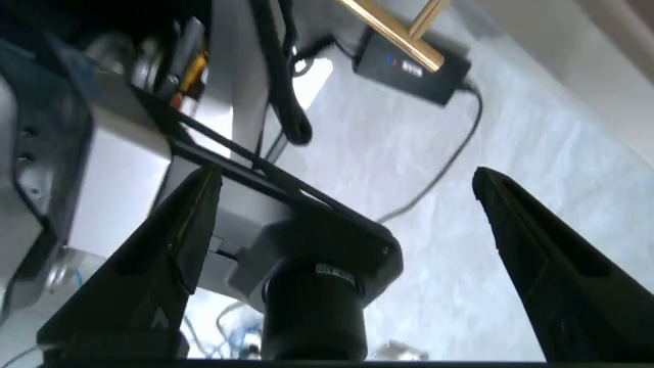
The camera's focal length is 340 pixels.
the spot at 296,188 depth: 27.2 centimetres
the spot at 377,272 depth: 29.0 centimetres
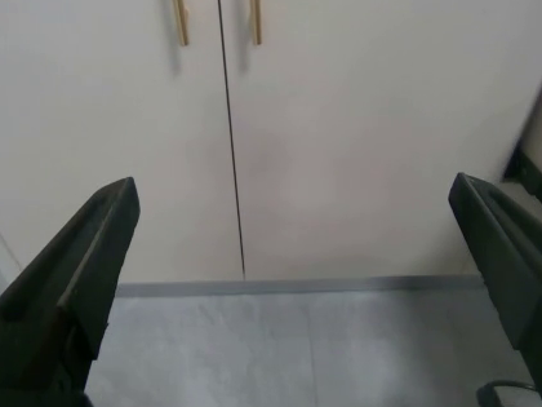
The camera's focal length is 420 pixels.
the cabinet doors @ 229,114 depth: 56.2 centimetres
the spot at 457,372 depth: 78.9 centimetres
